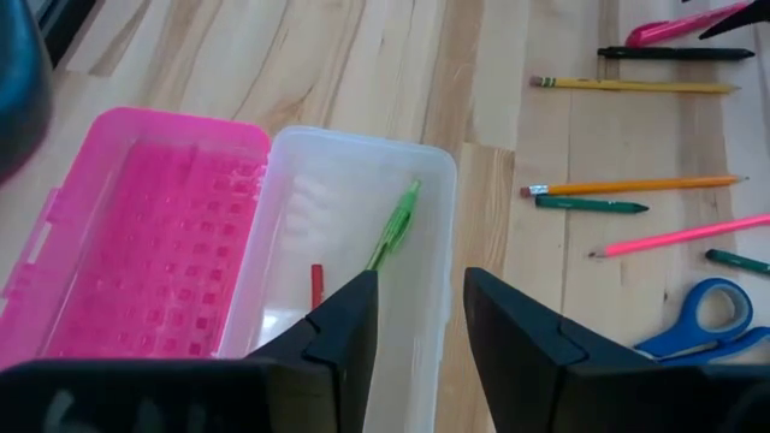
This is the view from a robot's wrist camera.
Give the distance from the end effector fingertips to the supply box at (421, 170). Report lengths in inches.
7.8 inches
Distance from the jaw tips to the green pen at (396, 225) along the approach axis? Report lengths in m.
0.171 metres
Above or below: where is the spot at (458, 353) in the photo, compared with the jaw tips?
below
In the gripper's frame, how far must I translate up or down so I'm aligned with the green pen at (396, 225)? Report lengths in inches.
1.8 inches down
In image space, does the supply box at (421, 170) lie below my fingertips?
no
